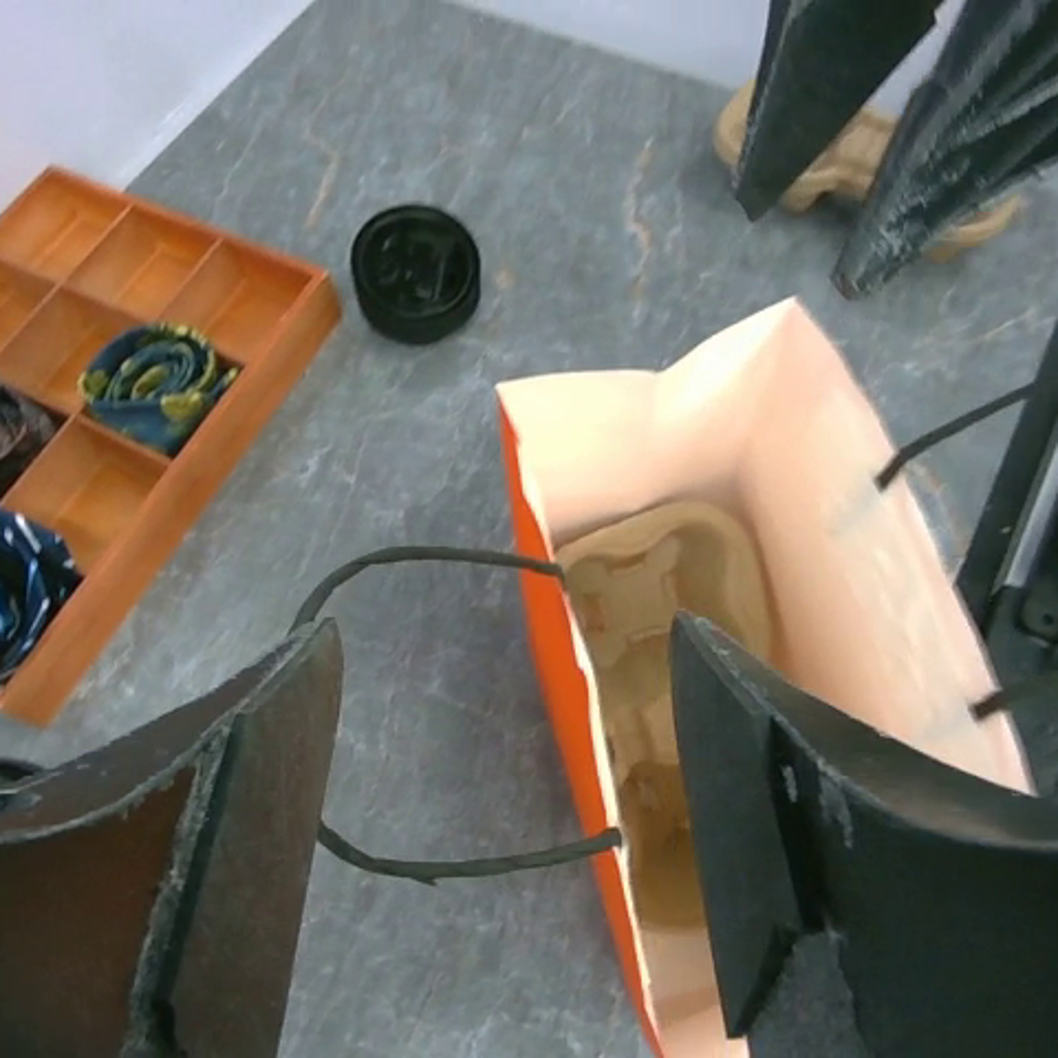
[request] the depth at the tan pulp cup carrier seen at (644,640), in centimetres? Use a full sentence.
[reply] From the lens, the tan pulp cup carrier seen at (644,640) is about 43.9 centimetres away.
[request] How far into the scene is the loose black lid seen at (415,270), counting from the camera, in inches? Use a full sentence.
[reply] The depth of the loose black lid seen at (415,270) is 24.0 inches.
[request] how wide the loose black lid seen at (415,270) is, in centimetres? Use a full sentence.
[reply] To fit around the loose black lid seen at (415,270), the fingers should spread 8.8 centimetres.
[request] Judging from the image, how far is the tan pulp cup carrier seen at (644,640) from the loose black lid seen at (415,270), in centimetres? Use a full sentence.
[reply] As the crow flies, the tan pulp cup carrier seen at (644,640) to the loose black lid seen at (415,270) is 32.4 centimetres.
